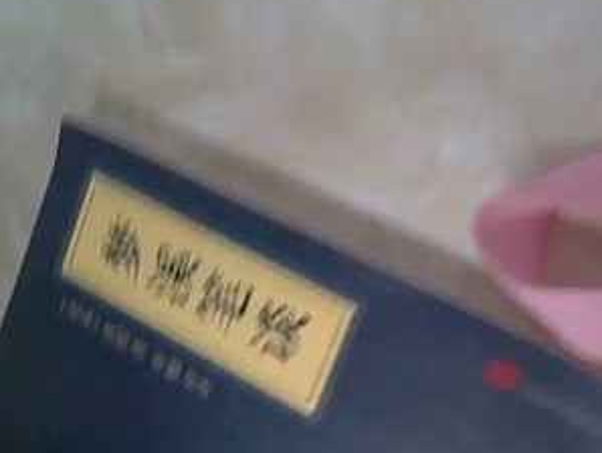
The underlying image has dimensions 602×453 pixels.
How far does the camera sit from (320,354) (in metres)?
0.202

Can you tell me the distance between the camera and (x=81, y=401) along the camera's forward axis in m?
0.239

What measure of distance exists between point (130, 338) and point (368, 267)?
0.076 metres

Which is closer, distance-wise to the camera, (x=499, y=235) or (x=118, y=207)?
(x=499, y=235)

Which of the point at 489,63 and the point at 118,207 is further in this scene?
the point at 118,207

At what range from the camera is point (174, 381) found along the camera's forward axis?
224 millimetres

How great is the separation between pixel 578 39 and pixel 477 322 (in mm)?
74

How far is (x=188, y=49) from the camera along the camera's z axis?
24.6 centimetres

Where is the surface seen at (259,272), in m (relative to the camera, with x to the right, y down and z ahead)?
(-0.010, 0.012, 0.213)

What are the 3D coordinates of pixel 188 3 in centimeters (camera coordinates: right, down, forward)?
(-3.2, -6.5, 24.8)

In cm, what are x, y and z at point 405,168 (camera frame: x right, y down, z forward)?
(2.8, -1.5, 20.9)

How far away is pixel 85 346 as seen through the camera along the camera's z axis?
0.240 metres

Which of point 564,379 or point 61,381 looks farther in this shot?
point 61,381

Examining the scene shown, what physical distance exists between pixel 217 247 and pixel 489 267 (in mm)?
74

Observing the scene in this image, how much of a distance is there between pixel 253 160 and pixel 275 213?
0.69 inches

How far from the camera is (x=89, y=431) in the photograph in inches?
9.32

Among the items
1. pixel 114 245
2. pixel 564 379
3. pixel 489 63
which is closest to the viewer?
pixel 564 379

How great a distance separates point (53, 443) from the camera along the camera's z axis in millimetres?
243

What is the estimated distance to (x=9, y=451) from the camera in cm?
25.2

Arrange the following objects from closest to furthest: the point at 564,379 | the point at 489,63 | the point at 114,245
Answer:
the point at 564,379, the point at 489,63, the point at 114,245

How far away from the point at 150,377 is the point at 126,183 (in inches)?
2.19

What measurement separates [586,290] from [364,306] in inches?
2.14

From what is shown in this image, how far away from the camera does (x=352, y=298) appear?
0.199 meters
